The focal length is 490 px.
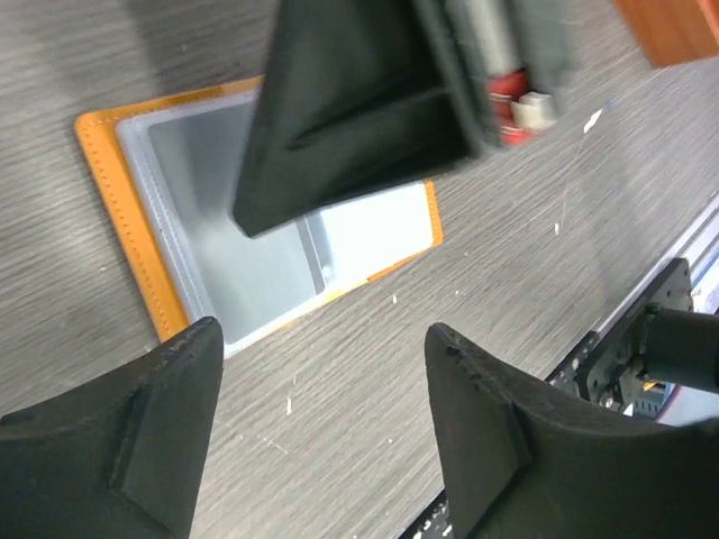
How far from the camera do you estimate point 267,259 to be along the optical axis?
19.7 cm

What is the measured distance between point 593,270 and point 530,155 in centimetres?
12.2

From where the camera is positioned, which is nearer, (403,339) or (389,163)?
(389,163)

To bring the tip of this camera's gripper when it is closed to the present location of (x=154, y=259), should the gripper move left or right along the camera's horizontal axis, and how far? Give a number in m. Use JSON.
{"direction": "left", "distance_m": 0.063}

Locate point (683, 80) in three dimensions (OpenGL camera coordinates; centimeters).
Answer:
(29.9, 17.5, -46.5)

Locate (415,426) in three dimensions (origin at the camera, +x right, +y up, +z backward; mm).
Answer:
(31, -89, -278)

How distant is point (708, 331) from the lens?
389 mm

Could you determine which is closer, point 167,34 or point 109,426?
point 109,426

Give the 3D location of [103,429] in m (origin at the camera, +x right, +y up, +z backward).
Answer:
(-0.038, -0.024, -0.069)

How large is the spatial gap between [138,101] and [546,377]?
1.046ft

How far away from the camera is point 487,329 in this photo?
1.023ft

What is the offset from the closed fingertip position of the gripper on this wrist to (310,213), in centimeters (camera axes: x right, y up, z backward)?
(-0.4, 3.6, -0.6)

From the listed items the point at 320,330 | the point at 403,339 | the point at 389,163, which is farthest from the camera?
the point at 403,339

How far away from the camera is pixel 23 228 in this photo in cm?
15.3

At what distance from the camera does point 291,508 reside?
0.752 feet

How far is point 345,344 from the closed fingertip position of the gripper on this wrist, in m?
0.09

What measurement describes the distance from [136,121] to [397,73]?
3.65 inches

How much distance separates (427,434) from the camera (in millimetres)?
284

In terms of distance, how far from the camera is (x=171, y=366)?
0.331 ft

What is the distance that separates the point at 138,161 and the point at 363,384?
153mm

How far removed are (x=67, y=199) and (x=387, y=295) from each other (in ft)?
0.51

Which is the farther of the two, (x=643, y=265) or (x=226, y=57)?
(x=643, y=265)

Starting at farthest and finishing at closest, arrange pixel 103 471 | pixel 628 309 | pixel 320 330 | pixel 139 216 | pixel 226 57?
pixel 628 309
pixel 320 330
pixel 226 57
pixel 139 216
pixel 103 471

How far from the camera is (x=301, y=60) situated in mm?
123

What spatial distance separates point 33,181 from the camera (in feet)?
0.50

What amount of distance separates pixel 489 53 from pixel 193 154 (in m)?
0.11

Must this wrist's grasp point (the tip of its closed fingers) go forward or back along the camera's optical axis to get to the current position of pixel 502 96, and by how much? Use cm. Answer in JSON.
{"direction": "back", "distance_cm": 2.7}
